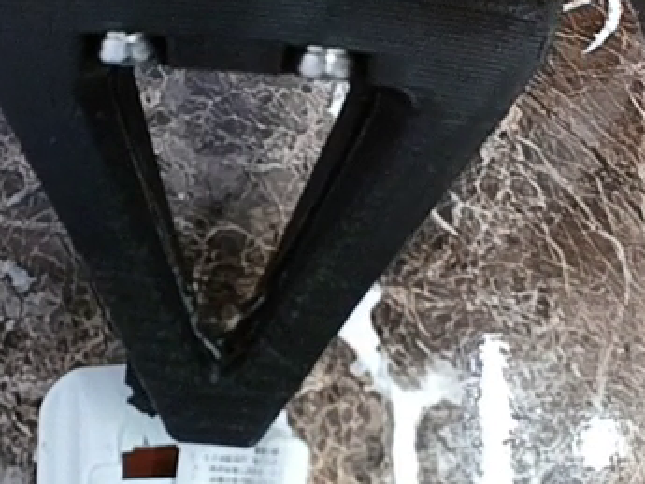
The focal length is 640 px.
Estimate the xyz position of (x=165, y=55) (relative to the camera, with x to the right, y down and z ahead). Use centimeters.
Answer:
(-1.6, -2.0, 6.4)

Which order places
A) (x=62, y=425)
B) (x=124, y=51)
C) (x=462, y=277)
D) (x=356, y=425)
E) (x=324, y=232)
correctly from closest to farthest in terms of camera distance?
(x=124, y=51) → (x=324, y=232) → (x=62, y=425) → (x=356, y=425) → (x=462, y=277)

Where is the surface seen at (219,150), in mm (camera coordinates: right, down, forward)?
(-27, -25, 169)

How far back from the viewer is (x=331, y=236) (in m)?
0.080

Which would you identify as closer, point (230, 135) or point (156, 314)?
point (156, 314)

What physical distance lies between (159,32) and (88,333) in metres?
0.097

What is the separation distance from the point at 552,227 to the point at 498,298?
2.8 centimetres

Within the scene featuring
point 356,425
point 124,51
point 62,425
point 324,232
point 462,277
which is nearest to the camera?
point 124,51

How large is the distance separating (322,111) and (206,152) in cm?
3.5

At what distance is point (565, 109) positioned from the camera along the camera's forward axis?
18.8 cm

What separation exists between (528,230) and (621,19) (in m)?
0.114

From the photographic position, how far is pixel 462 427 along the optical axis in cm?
13.5

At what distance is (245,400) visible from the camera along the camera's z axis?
0.093 metres

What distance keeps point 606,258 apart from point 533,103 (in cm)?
5.4

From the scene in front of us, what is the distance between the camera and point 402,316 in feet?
0.484

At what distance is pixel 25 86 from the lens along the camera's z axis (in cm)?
6.2

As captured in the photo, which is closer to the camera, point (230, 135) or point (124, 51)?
point (124, 51)

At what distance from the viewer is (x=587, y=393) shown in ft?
0.462

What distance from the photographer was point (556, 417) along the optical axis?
0.137 meters

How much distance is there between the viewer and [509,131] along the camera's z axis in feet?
0.591

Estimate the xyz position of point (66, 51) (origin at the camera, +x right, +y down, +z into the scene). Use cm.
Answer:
(-2.5, -2.0, 6.0)

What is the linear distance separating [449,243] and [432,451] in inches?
2.05

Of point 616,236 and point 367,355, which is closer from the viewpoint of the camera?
point 367,355
